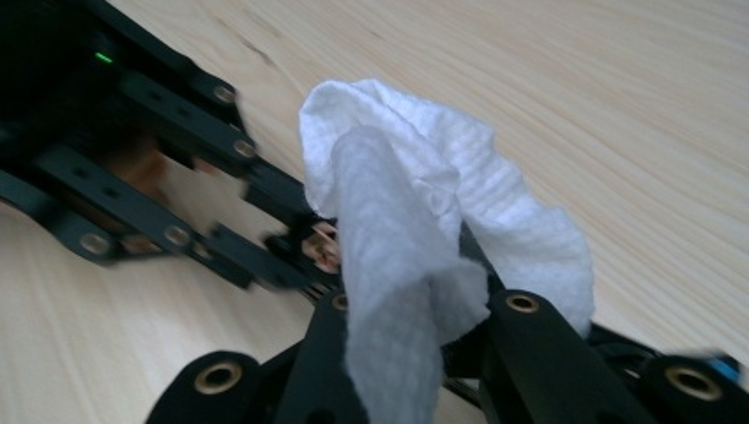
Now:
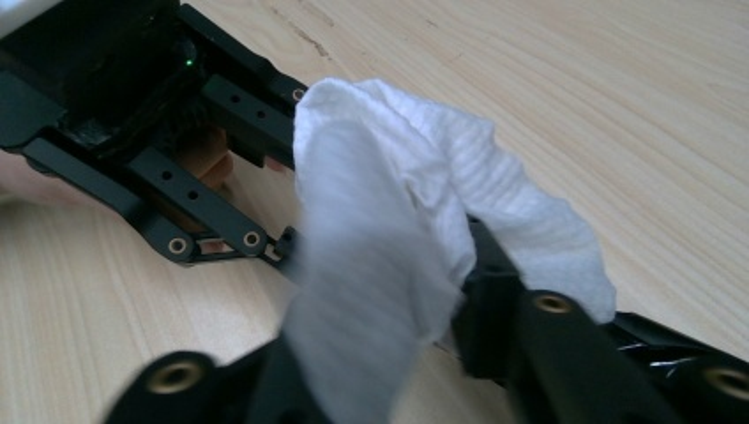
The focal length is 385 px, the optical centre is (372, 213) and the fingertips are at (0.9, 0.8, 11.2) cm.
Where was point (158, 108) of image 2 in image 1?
[64, 103]
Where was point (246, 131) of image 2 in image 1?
[170, 131]
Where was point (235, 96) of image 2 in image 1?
[156, 94]
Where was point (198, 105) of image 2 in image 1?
[115, 102]
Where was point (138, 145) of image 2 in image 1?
[46, 142]
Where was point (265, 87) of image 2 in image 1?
[187, 85]
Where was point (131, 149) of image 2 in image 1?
[37, 146]
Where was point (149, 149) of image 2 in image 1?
[59, 145]
